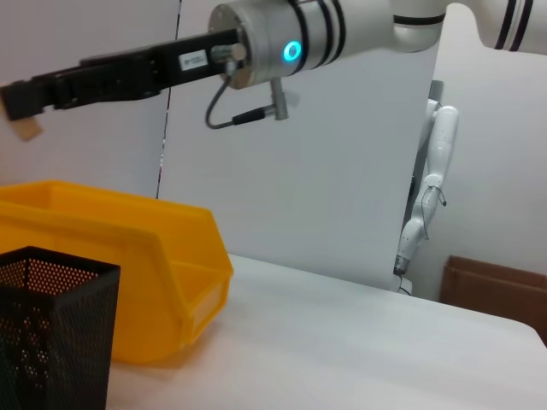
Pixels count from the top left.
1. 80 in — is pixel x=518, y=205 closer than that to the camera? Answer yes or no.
No
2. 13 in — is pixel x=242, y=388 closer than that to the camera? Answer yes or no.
No
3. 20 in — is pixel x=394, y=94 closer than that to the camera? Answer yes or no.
No
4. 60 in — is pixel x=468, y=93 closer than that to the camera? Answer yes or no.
No
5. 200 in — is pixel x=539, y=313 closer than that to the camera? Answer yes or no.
Yes
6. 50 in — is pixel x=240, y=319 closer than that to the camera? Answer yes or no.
Yes
